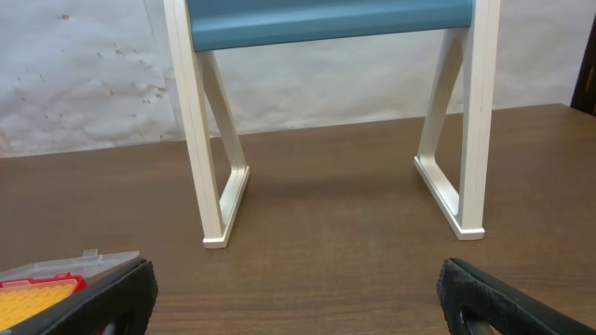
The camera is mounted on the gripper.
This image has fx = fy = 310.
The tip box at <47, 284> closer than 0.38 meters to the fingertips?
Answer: yes
